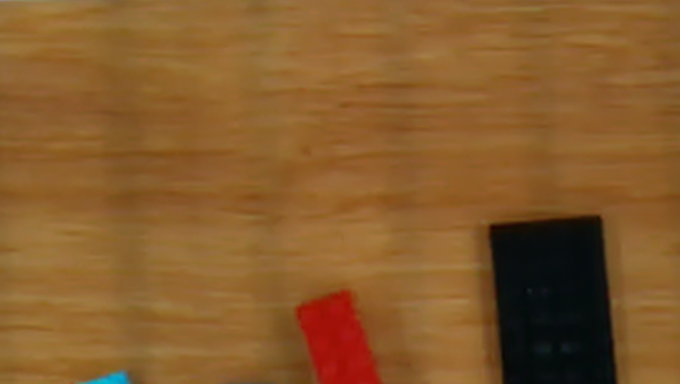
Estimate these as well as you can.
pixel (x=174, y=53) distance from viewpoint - 33.2 cm
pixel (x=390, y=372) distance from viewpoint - 32.2 cm
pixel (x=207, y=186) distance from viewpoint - 33.0 cm
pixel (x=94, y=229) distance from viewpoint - 33.3 cm
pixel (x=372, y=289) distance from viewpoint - 32.4 cm
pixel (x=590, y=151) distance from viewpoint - 32.0 cm
